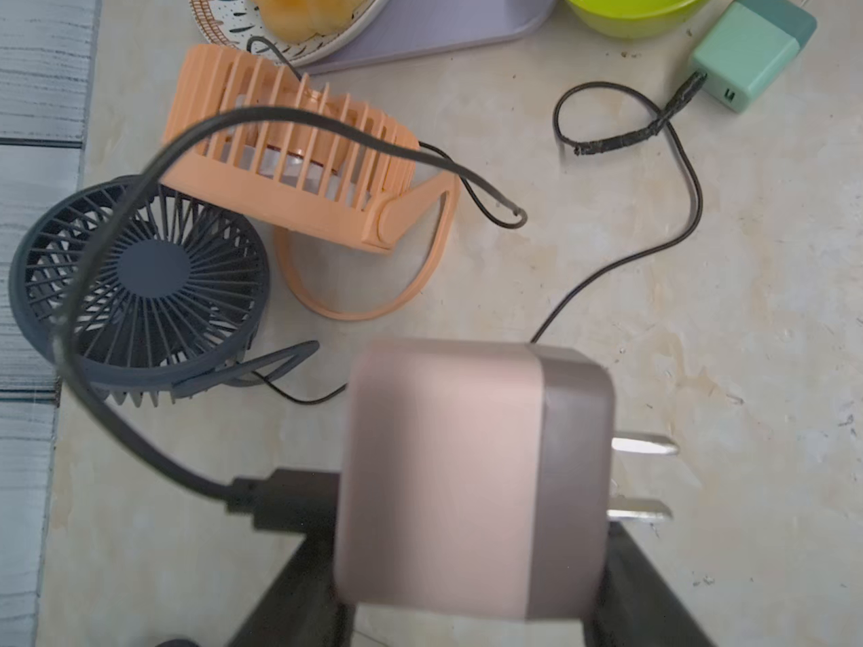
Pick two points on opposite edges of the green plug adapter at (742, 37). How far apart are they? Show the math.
True size: about 3.9 cm
Edges: (720, 17), (780, 71)
Apparent size = sqrt((780 - 720)^2 + (71 - 17)^2) = 81 px
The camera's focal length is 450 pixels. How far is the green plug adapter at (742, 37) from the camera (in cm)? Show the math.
Depth = focal length * true size / apparent size = 450 * 3.9 / 81 = 21.7 cm
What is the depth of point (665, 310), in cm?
25.8
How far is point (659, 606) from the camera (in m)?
0.065
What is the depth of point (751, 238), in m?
0.248
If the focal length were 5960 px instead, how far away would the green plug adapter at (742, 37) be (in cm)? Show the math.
Depth = focal length * true size / apparent size = 5960 * 3.9 / 81 = 287.0 cm
